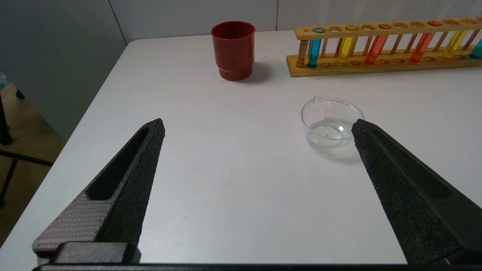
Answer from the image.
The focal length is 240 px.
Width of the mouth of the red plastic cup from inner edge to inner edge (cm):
8
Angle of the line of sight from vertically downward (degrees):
42
